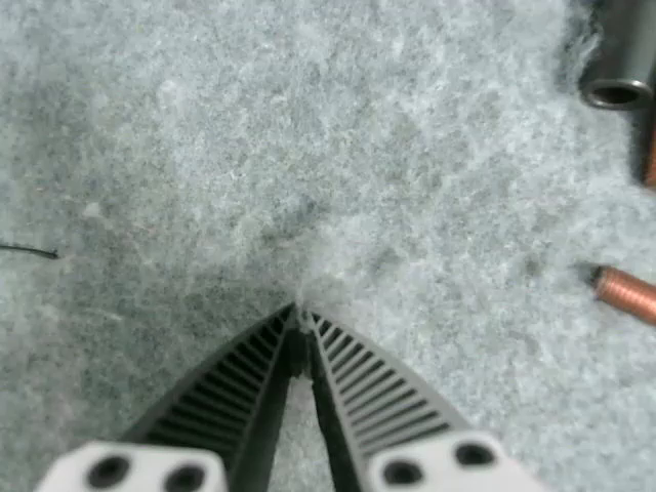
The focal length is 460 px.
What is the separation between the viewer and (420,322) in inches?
5.19

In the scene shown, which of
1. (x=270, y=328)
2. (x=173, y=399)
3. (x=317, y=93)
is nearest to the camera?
(x=173, y=399)

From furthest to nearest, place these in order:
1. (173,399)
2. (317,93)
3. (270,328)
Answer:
1. (317,93)
2. (270,328)
3. (173,399)

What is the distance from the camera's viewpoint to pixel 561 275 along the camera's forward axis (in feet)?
0.419

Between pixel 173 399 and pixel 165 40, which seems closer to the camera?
pixel 173 399

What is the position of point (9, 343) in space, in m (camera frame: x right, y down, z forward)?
(-0.100, 0.030, 0.146)

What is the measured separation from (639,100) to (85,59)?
163 millimetres

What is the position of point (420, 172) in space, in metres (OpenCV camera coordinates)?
(0.027, -0.022, 0.134)

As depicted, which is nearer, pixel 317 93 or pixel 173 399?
pixel 173 399

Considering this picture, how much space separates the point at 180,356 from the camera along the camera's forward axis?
0.457ft

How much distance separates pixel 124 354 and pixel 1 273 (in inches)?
1.95

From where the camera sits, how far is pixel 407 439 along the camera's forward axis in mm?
81

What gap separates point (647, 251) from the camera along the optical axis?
0.411ft

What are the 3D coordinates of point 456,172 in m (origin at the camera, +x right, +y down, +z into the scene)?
(0.037, -0.022, 0.133)

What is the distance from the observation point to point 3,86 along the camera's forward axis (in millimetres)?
154

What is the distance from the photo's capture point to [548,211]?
129 mm

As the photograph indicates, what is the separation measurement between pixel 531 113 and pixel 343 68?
0.182ft

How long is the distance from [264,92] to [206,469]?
0.108 meters

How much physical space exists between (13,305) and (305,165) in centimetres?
10.3

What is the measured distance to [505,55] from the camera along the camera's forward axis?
13.2 centimetres

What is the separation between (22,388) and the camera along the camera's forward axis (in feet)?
0.472

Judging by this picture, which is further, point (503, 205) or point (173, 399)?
point (503, 205)
